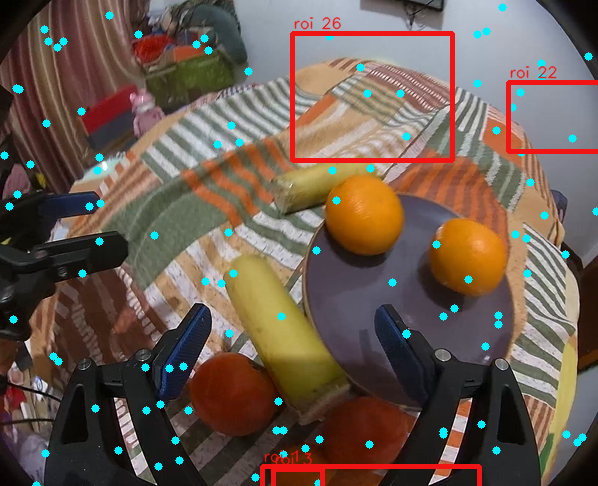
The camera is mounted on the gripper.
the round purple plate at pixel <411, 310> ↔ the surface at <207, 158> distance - 28.0 cm
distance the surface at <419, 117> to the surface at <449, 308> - 31.9 cm
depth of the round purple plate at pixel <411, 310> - 15.4 cm
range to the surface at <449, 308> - 15.0 cm
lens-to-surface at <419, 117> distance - 30.0 cm
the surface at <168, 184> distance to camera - 20.3 cm
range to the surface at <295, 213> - 21.4 cm
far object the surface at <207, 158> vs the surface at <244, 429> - the surface at <207, 158>
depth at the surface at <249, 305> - 12.7 cm
